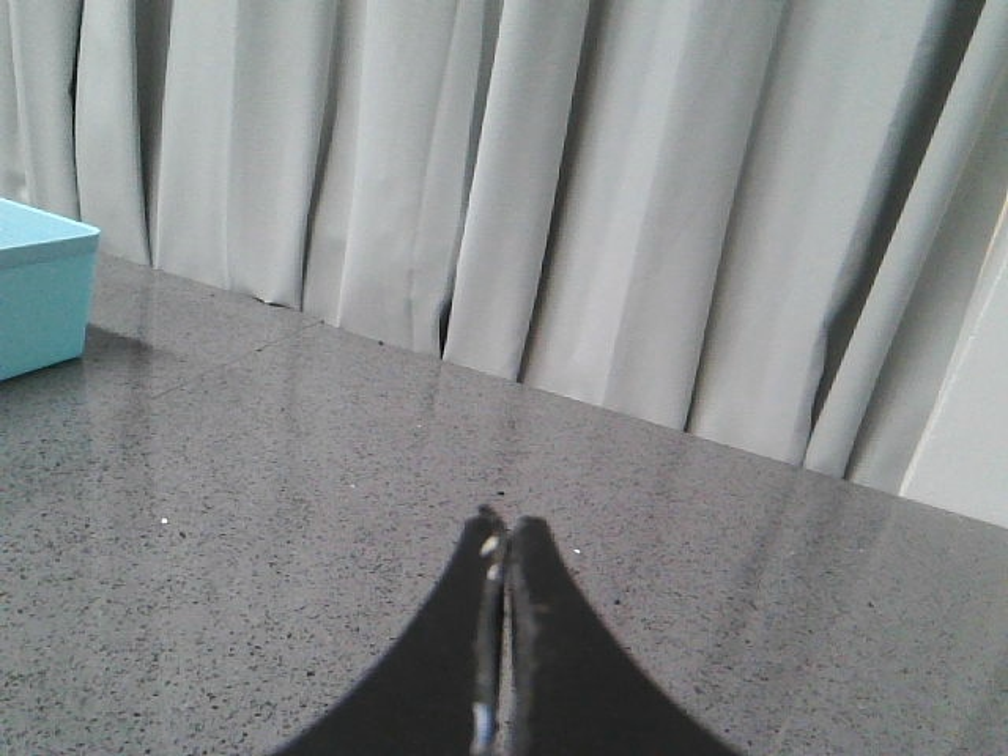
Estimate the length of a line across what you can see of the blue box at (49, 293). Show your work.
True size ~ 11.5 cm
Opposite edges: (49, 213), (49, 364)
Size in the image = 364 - 213 = 151 px
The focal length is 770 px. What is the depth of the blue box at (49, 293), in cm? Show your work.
Distance from the camera = focal length * true size / size in the image = 770 * 11.5 / 151 = 58.6 cm
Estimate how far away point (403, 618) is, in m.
0.410
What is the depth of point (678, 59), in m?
0.612
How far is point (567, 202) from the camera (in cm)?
70.4
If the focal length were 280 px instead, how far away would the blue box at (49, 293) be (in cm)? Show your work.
Distance from the camera = focal length * true size / size in the image = 280 * 11.5 / 151 = 21.3 cm
